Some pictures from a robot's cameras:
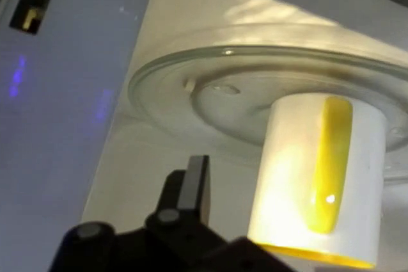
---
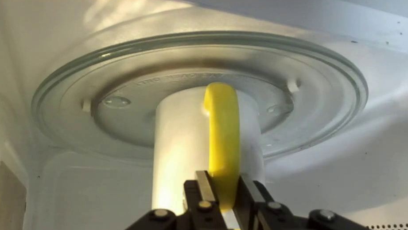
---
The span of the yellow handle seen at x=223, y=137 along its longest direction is 7 cm.
